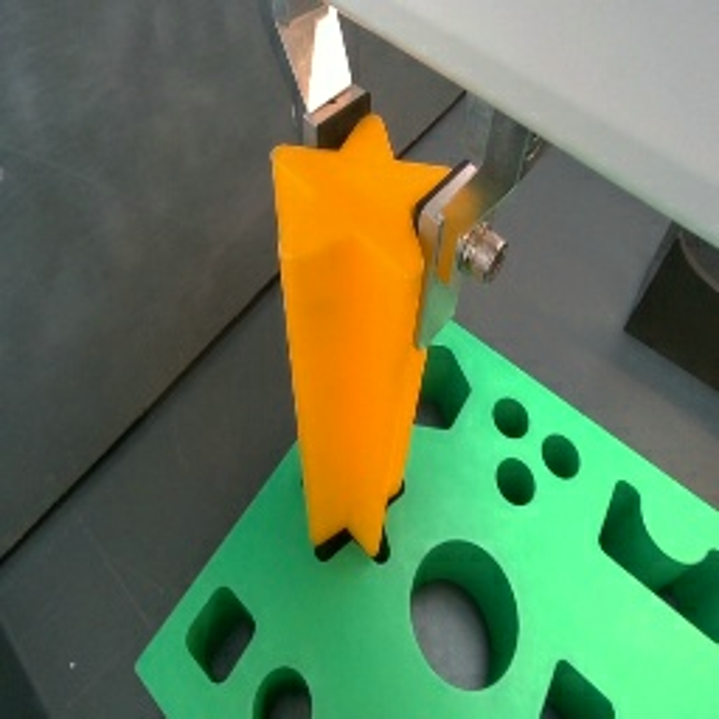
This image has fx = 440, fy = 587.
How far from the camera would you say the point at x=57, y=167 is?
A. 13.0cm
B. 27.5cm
B.
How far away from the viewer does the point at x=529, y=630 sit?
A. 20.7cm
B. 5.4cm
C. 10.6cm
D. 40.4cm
A.
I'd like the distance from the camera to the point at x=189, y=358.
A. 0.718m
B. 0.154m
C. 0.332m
C.
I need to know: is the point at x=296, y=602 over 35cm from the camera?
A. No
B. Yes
A.
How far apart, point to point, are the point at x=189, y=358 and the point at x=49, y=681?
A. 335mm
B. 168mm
B.
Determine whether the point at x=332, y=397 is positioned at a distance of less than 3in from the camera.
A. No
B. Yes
A.
